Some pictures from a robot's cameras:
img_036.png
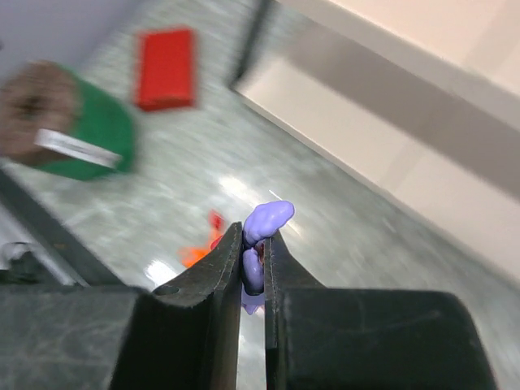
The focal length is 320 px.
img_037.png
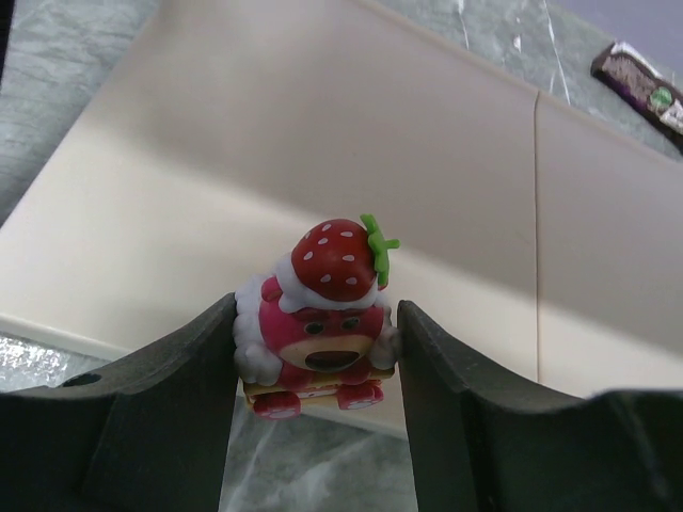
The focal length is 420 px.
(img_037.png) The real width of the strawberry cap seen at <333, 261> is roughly 2.1 cm.
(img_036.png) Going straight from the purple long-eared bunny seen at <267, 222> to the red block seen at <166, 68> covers 41.1 cm.
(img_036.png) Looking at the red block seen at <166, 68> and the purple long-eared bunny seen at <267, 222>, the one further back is the red block.
